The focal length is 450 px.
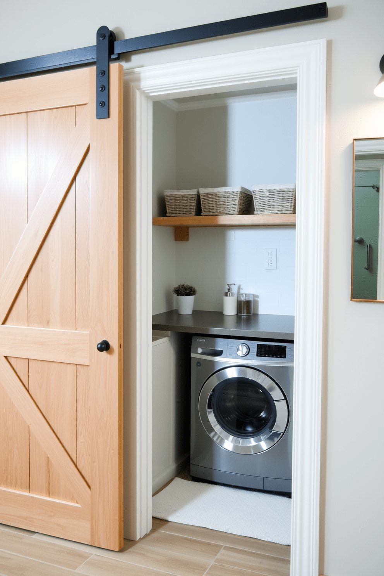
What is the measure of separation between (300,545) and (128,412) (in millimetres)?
909

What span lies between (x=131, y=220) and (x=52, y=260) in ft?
1.39

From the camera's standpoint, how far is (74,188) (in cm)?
208

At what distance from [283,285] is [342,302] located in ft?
4.35

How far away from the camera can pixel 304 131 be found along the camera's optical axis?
175cm

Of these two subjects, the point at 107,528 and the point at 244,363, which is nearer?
the point at 107,528

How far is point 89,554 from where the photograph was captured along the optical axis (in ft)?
6.73

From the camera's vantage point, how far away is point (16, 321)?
7.36 feet

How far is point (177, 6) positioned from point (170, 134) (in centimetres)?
136

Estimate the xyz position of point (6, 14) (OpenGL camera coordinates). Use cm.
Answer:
(-94, 138, -230)

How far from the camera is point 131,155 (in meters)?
2.06

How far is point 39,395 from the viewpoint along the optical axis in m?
2.20

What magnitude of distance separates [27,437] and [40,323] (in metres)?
0.57

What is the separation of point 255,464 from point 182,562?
2.59ft

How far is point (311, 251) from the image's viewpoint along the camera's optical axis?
1772 millimetres

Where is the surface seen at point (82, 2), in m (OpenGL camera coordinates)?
(-0.51, 1.33, -2.12)

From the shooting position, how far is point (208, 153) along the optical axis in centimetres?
332

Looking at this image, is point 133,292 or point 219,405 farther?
point 219,405

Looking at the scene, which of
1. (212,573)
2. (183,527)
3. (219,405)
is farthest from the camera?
(219,405)

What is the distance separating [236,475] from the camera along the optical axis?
271 centimetres

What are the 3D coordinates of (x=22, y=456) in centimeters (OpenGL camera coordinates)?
(-84, -84, -225)

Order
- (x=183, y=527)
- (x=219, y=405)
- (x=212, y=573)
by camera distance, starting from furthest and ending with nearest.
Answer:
(x=219, y=405), (x=183, y=527), (x=212, y=573)
